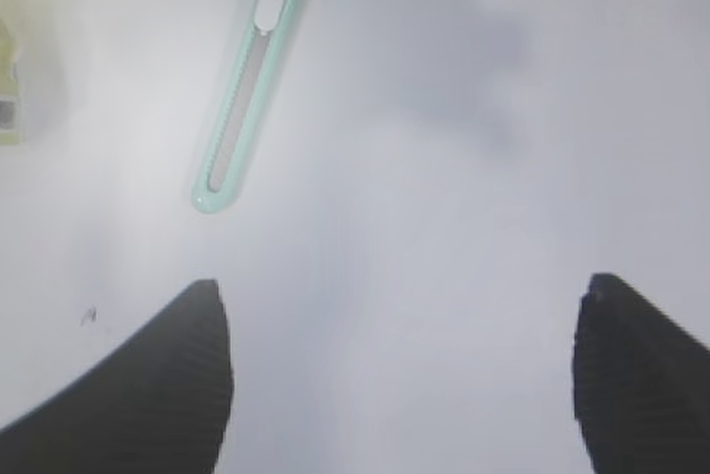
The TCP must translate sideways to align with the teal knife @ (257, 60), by 52 mm to the left.
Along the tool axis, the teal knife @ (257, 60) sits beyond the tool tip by 174 mm.
